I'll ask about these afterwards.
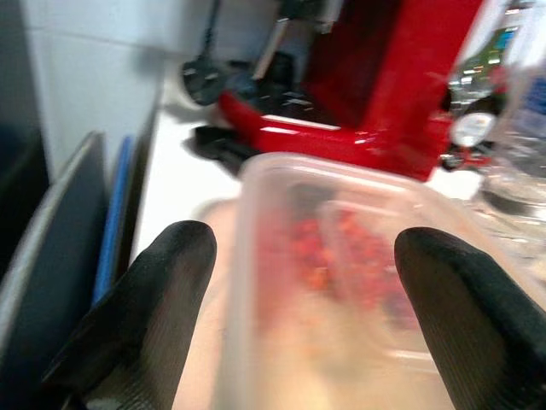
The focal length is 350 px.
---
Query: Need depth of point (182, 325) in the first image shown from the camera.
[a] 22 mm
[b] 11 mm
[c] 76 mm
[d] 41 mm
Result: [c]
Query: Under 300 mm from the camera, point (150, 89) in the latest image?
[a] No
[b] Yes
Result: [a]
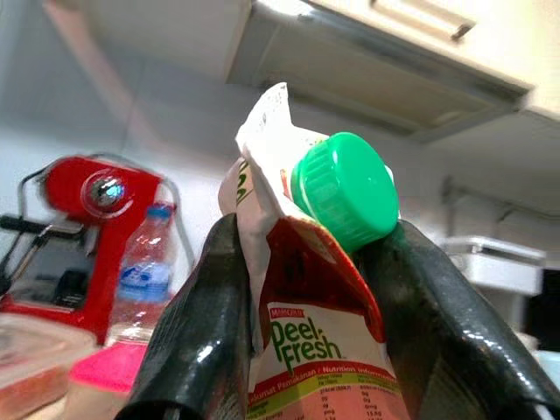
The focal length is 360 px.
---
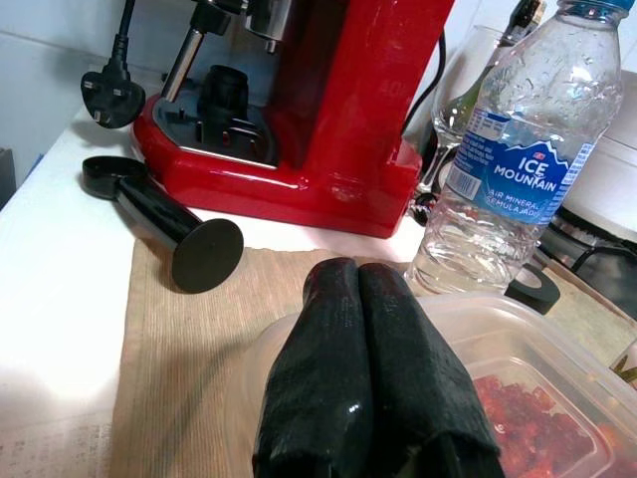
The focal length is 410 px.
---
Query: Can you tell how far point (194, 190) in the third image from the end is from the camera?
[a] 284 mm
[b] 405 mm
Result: [a]
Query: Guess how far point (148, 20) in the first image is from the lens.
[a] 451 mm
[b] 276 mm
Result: [a]
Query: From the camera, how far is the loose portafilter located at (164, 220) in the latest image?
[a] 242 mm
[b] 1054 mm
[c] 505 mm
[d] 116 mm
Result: [a]
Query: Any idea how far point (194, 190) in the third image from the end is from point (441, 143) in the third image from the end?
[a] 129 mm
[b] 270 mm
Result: [b]
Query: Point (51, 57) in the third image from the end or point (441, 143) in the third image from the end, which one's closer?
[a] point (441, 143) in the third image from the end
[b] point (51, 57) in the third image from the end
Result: [a]
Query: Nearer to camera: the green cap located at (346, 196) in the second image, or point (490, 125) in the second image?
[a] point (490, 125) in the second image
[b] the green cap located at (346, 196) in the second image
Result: [b]
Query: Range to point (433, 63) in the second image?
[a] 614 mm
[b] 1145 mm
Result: [a]
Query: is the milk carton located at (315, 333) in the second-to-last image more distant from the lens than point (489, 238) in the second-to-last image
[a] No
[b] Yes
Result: [a]
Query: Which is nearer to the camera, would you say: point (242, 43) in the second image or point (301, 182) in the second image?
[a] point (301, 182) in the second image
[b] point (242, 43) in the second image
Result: [a]
